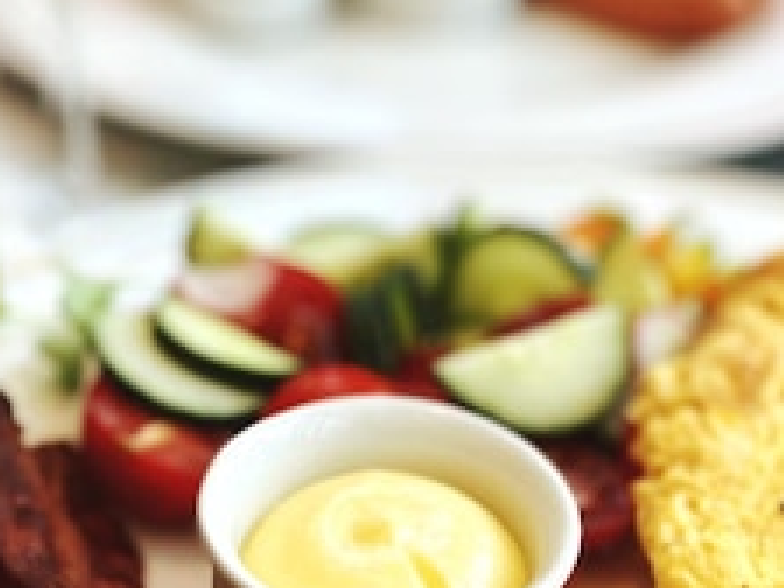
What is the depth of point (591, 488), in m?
0.36
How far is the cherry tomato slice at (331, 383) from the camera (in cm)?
36.4
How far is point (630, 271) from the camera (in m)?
0.42
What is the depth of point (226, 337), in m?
0.38
